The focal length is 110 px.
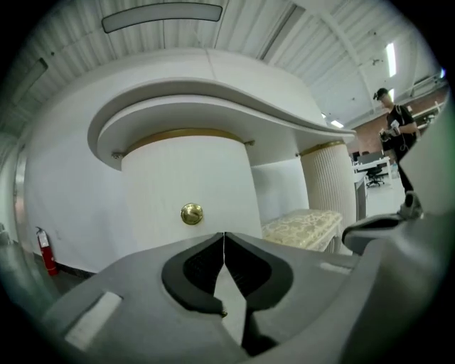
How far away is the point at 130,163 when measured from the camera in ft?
0.46

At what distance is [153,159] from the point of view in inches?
5.33

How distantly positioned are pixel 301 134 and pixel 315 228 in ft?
1.03

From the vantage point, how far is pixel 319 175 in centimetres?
44.3

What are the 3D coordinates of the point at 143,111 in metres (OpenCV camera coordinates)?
(-0.111, -0.093, 0.108)

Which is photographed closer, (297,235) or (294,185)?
(297,235)

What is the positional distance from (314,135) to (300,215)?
1.126 feet

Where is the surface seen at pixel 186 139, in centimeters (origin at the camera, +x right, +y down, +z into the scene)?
(-6.0, -6.3, 15.1)

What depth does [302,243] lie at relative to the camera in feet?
0.81

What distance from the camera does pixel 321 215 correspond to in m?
0.35

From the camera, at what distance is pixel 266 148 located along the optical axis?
0.38 meters

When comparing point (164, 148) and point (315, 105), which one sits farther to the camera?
point (315, 105)

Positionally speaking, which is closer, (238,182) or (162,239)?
(162,239)

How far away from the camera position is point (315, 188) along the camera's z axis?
1.570 feet

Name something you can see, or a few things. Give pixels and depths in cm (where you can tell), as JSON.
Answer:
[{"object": "person", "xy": [394, 124]}, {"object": "knob", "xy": [191, 213], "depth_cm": 13.1}]

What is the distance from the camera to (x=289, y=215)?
18.44 inches

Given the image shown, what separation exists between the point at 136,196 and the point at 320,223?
1.699 feet

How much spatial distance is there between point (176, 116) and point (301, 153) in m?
0.66
